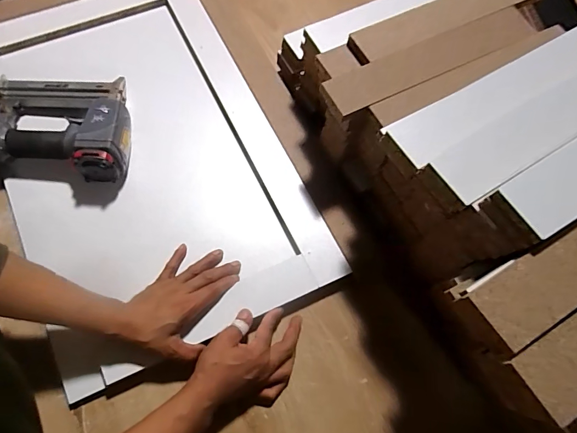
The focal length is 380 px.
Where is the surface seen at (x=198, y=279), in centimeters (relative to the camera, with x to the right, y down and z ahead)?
(-11.2, 7.8, 45.0)

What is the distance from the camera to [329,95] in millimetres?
451

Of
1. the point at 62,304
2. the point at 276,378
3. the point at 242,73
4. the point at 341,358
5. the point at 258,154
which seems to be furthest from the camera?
the point at 242,73

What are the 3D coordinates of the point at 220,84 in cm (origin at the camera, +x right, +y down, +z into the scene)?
(-11.1, -20.6, 60.9)

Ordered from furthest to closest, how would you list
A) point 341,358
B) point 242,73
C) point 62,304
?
point 242,73
point 341,358
point 62,304

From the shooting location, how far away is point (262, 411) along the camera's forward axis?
43.5 cm

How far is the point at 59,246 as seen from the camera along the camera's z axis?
0.485 m

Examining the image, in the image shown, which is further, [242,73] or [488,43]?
[242,73]

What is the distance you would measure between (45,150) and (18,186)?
2.88 inches

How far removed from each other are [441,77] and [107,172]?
43.0 cm

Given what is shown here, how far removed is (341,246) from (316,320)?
4.06 inches

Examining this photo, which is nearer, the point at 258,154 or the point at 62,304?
the point at 62,304

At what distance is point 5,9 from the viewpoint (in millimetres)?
626

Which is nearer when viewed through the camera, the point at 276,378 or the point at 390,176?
the point at 276,378

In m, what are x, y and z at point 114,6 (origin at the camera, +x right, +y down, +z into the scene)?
(-0.298, -0.353, 0.649)

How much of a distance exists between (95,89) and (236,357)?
43.4 centimetres

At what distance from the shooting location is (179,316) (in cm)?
41.1

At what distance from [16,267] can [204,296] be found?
198mm

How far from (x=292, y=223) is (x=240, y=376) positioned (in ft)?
0.694

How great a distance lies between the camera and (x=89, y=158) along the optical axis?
1.528ft

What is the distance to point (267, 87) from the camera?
0.608 m

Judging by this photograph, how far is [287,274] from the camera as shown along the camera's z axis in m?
0.484

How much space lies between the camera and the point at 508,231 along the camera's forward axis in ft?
1.059
